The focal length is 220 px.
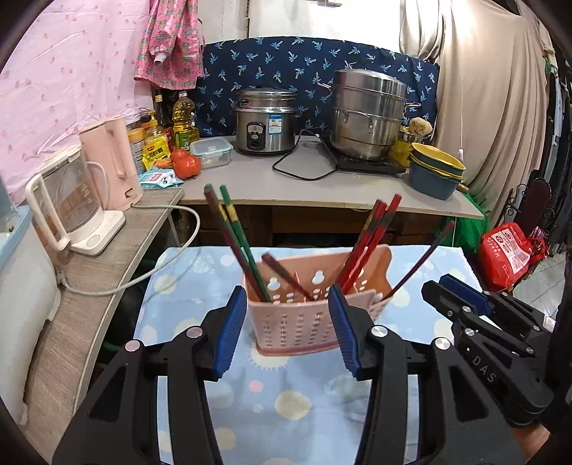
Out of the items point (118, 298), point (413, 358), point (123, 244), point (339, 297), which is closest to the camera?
point (413, 358)

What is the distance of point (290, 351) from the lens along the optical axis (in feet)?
0.94

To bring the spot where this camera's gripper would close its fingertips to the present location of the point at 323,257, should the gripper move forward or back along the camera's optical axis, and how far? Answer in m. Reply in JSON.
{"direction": "forward", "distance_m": 0.130}

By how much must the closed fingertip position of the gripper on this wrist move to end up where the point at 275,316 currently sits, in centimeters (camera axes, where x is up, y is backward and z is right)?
(-5.4, -8.9, -1.2)

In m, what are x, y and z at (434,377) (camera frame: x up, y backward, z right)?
(-0.052, -0.052, 0.053)

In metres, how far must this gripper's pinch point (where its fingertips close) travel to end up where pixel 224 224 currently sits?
0.10

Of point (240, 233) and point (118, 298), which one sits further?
point (118, 298)

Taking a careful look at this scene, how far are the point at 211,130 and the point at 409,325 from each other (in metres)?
1.18

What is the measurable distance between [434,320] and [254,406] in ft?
1.12

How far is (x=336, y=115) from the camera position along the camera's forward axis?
68.8 cm

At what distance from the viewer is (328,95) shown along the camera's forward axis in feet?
2.96

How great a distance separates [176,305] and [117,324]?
10.38 inches

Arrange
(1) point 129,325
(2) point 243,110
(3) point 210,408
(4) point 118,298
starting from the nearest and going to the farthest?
(3) point 210,408 < (4) point 118,298 < (1) point 129,325 < (2) point 243,110

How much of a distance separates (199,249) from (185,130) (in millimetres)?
579

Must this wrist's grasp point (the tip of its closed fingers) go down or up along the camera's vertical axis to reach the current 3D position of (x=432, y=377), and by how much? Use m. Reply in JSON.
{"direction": "down", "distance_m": 0.018}

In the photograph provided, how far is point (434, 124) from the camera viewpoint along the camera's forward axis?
821 millimetres

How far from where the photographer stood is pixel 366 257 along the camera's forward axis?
240 millimetres

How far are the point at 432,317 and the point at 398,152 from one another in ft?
2.46

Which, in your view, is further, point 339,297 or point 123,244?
point 123,244

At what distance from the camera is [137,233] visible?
40.0 cm

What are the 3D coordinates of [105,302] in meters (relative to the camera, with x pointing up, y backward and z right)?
(-0.116, -0.260, -0.300)

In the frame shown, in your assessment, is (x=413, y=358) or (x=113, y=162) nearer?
(x=413, y=358)

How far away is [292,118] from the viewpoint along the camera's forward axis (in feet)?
2.48

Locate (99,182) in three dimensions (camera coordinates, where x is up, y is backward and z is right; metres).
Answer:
(0.121, -0.380, -0.452)

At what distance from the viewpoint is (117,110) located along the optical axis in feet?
1.96

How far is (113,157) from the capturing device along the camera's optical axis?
37.7cm

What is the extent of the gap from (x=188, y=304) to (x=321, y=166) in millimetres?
638
